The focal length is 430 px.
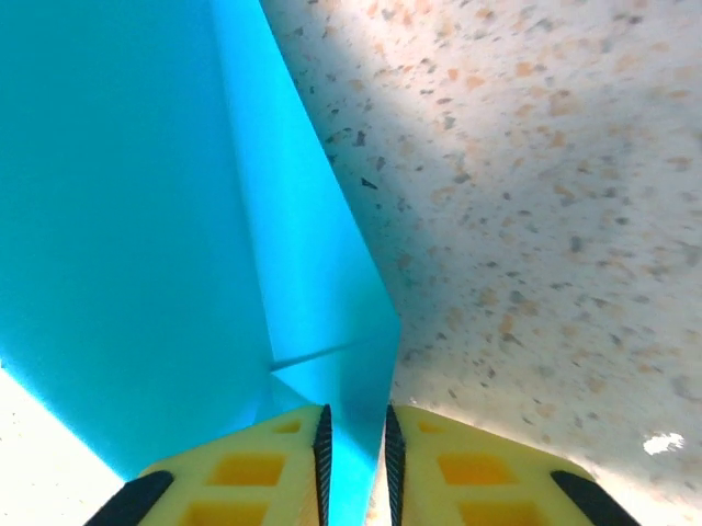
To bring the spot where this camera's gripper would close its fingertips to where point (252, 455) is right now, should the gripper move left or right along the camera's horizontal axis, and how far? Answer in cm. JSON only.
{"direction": "left", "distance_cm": 1.8}

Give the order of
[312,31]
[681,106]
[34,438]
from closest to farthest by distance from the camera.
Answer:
[681,106] → [312,31] → [34,438]

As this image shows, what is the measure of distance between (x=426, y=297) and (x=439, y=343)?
0.037 feet

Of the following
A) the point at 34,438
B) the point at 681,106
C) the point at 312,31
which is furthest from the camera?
the point at 34,438

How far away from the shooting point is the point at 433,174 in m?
0.092

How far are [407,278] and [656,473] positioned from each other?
0.215 feet

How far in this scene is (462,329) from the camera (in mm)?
97

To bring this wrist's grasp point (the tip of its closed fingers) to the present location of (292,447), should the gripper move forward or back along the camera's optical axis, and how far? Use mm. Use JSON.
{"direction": "back", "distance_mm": 22}

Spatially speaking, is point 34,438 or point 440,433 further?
point 34,438

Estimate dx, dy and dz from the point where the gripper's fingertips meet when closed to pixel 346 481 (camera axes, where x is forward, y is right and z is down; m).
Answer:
(0.016, -0.003, 0.020)

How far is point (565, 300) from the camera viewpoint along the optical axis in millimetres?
88

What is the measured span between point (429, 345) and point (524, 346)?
0.021 metres

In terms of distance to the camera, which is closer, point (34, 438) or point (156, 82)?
point (156, 82)

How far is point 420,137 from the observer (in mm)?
92

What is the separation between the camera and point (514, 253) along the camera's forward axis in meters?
0.090

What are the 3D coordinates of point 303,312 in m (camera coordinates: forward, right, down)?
(0.102, -0.012, 0.011)

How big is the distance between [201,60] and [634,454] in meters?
0.125

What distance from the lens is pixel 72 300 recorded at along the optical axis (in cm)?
8.7

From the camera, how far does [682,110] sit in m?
0.074

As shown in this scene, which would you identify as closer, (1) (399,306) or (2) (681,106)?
(2) (681,106)

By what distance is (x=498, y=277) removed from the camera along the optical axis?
9.2 cm

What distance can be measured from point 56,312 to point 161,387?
0.093 ft

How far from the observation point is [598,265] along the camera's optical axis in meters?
0.084

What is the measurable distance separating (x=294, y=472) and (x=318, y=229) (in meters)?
0.049

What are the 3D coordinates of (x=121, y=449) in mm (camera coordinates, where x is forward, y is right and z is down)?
(100, -54, 43)

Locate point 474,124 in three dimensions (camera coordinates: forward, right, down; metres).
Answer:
(0.087, 0.025, -0.029)

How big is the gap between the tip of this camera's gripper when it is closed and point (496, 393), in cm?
3.2
